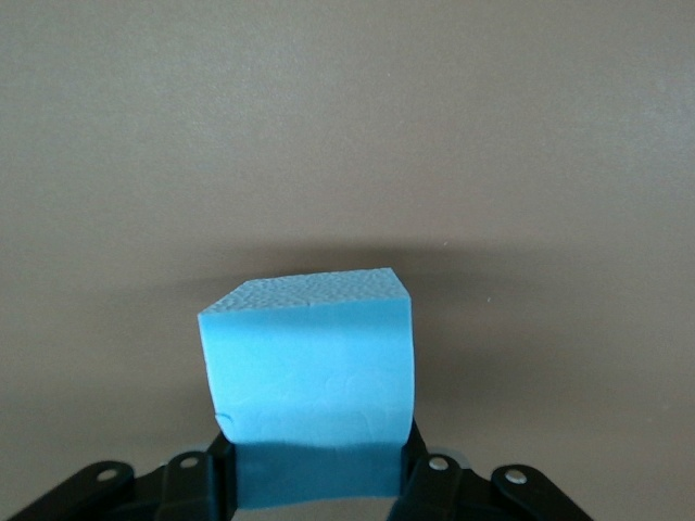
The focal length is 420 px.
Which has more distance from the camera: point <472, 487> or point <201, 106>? point <201, 106>
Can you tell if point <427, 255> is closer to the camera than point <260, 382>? no
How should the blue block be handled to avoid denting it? Grip it gently by its sides without squeezing hard.
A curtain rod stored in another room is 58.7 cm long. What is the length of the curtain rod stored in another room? 58.7 cm
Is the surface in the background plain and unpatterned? Yes, it is
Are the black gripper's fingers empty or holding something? Holding something
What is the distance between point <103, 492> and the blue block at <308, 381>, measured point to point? 5.6 cm
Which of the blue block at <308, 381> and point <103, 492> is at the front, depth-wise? point <103, 492>
